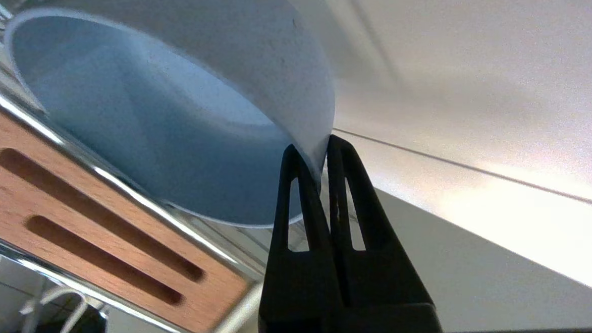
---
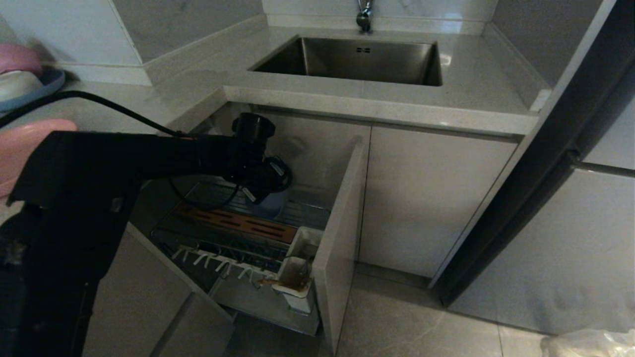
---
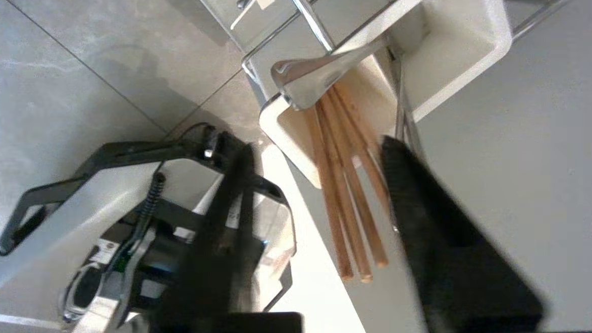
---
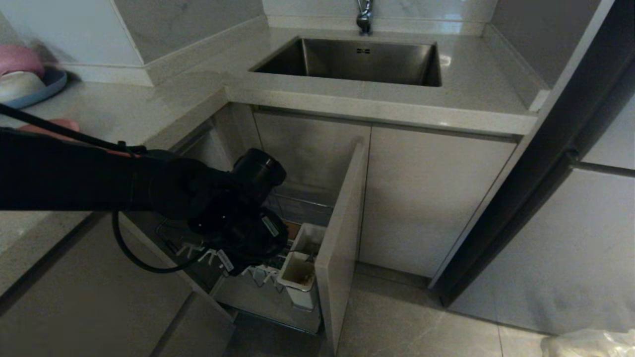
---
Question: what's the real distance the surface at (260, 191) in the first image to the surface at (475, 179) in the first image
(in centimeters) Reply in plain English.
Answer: The distance of the surface at (260, 191) in the first image from the surface at (475, 179) in the first image is about 27.2 centimeters.

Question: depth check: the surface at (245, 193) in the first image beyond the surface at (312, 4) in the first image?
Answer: no

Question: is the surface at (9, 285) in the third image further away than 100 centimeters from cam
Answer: no

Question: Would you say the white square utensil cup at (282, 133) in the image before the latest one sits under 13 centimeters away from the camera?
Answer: no

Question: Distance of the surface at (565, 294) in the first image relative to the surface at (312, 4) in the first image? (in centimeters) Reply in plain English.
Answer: As the crow flies, the surface at (312, 4) in the first image to the surface at (565, 294) in the first image is 29.1 centimeters.

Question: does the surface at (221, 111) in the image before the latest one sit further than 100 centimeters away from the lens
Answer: no

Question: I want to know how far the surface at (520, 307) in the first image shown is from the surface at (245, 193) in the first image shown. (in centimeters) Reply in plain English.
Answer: The vector from the surface at (520, 307) in the first image shown to the surface at (245, 193) in the first image shown has a length of 18.5 centimeters.

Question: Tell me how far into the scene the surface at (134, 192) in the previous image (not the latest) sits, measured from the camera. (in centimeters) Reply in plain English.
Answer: Measured from the camera, the surface at (134, 192) in the previous image (not the latest) is 57.4 centimeters away.

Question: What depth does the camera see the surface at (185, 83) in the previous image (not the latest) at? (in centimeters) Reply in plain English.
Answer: The surface at (185, 83) in the previous image (not the latest) is at a depth of 74.7 centimeters.

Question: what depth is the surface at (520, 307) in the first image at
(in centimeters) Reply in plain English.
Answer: In camera coordinates, the surface at (520, 307) in the first image has a depth of 20.5 centimeters.

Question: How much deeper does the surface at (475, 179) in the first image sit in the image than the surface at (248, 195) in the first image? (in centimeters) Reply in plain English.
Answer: How much farther the surface at (475, 179) in the first image is than the surface at (248, 195) in the first image from the camera: 17.0 centimeters.

